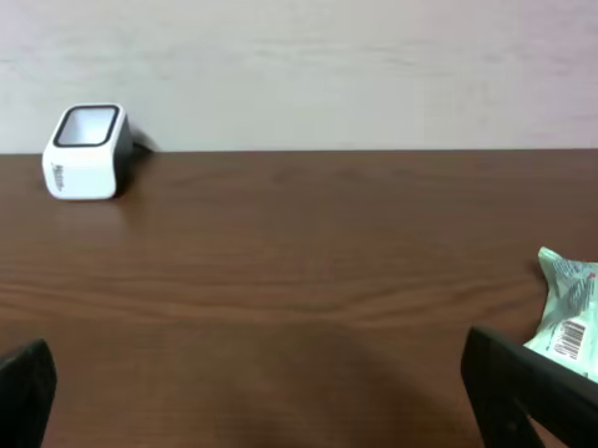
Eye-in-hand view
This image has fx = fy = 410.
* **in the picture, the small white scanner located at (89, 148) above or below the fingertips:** above
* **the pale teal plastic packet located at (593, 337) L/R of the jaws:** right
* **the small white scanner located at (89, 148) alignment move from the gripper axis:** left: 18.7 centimeters and down: 4.3 centimeters
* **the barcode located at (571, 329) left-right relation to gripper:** right
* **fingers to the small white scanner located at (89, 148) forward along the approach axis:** 38.0 centimeters
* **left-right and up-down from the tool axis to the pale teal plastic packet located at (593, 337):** right: 22.2 centimeters and down: 10.5 centimeters
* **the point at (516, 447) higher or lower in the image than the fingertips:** lower
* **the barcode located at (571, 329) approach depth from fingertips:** 14.4 centimeters
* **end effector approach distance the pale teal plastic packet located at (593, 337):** 13.5 centimeters
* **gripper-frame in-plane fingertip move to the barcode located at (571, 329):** right: 21.4 centimeters and down: 10.5 centimeters
